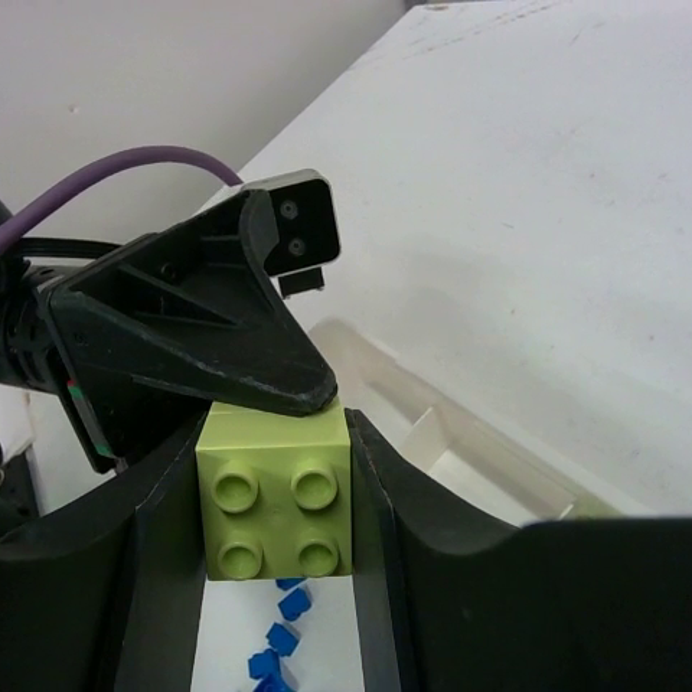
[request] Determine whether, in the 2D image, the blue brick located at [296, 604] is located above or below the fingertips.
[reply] below
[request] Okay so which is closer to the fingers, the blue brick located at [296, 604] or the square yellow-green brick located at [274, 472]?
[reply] the square yellow-green brick
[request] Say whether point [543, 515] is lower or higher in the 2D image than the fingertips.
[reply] lower
